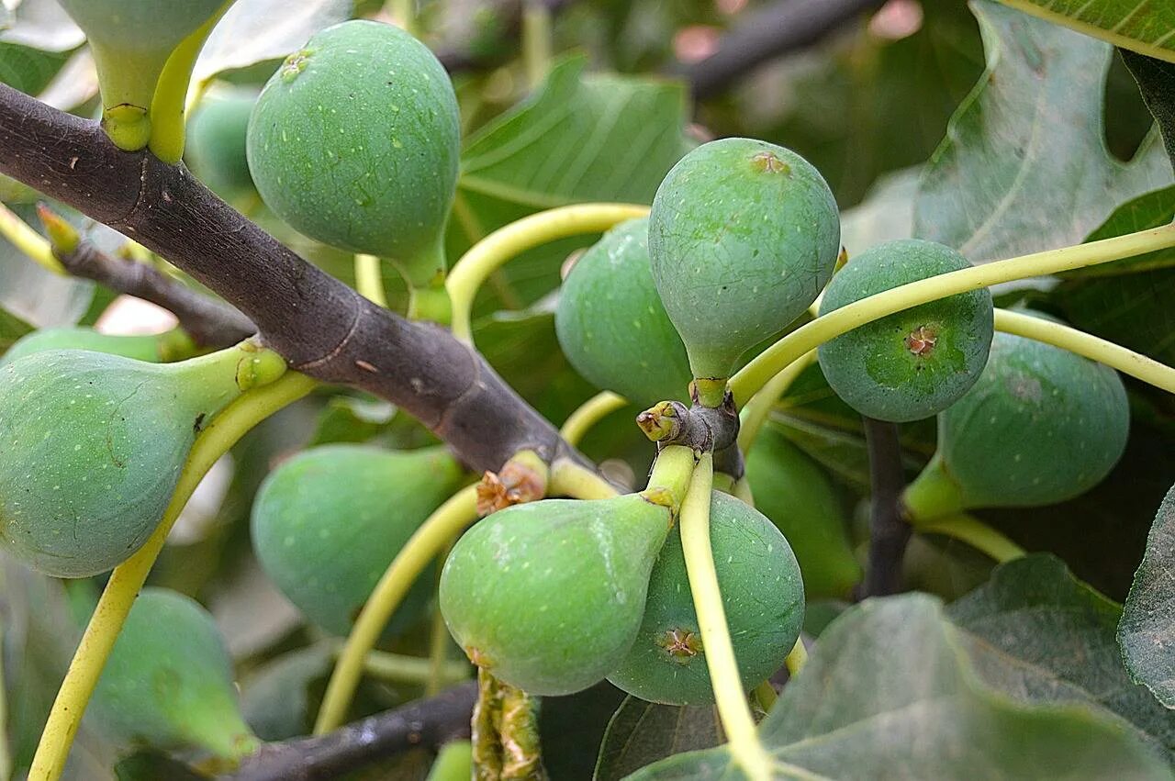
Please tell me the depth of the pear-shaped fruit at (361, 145) as seen from the camera. Use centimetres. Answer in a sentence. The range from the camera to the pear-shaped fruit at (361, 145) is 35.6 centimetres.
How far off is the thin twig at (884, 510) from whoever took this picture (centimetres)? Answer in a sentence. The thin twig at (884, 510) is at a depth of 43.3 centimetres.
Which is nearer to the camera, would you say: the spot at (24, 425) or the spot at (6, 277)? Answer in a sentence. For the spot at (24, 425) versus the spot at (6, 277), closer to the camera is the spot at (24, 425).
